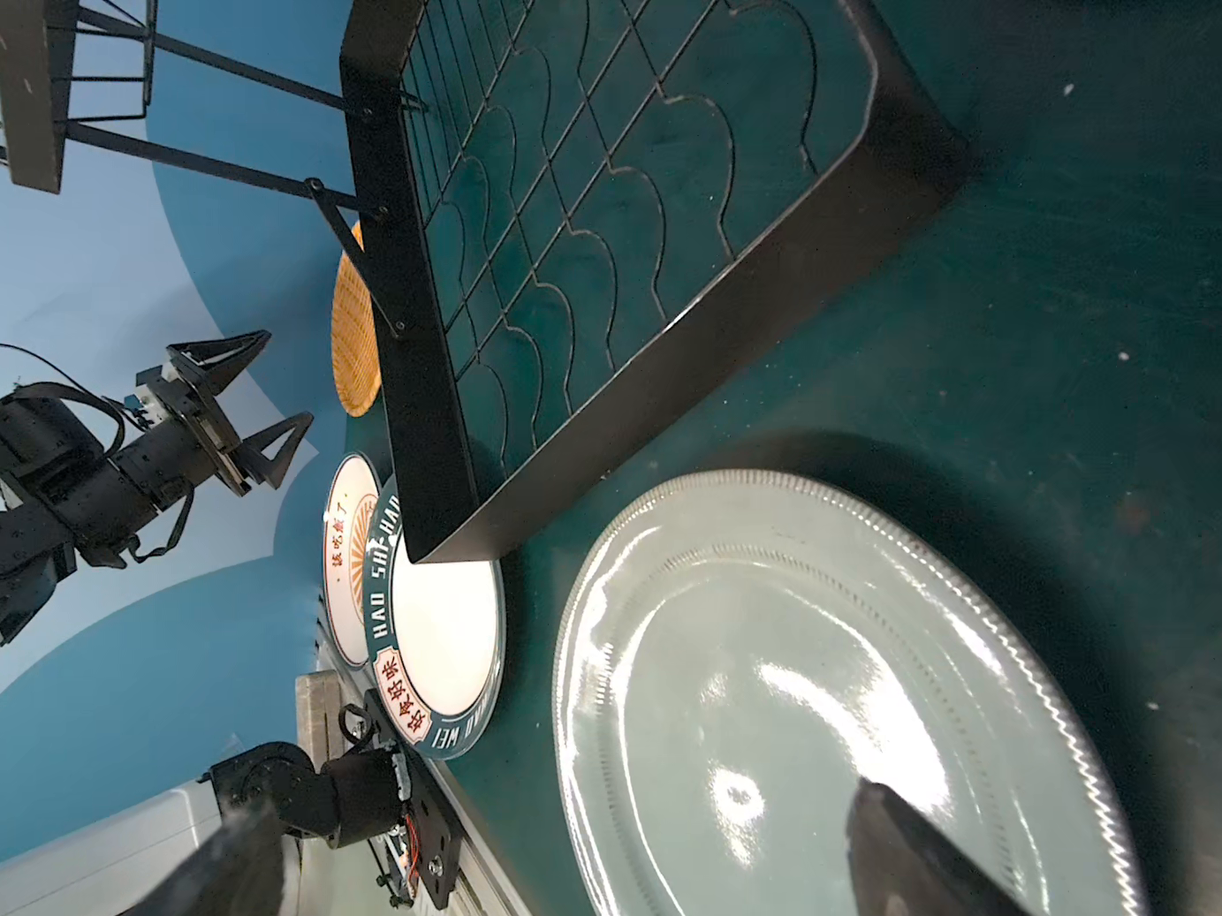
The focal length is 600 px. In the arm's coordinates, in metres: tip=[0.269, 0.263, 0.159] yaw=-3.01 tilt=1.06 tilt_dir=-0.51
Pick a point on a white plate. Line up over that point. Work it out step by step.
White plate: at (783, 656)
Going straight down, the gripper lands at: (932, 691)
Gap right in the image: about -0.051 m
Gap up in the image: about 0.002 m
Image right, in the arm's axes = (cos(yaw), sin(yaw)) = (cos(-3.01), sin(-3.01)) = (-0.991, -0.131)
Image up, in the arm's axes = (-sin(yaw), cos(yaw)) = (0.131, -0.991)
Move = gap right * image right + gap up * image up = -0.051 * (-0.991, -0.131) + 0.002 * (0.131, -0.991) = (0.051, 0.005) m
Goal = tip + move = (0.269, 0.263) + (0.051, 0.005) = (0.320, 0.268) m
Distance to move = sqrt(0.051^2 + 0.005^2) = 0.051 m
Lined up before moving (within 0.02 m)? 0.051 >= 0.02, so no
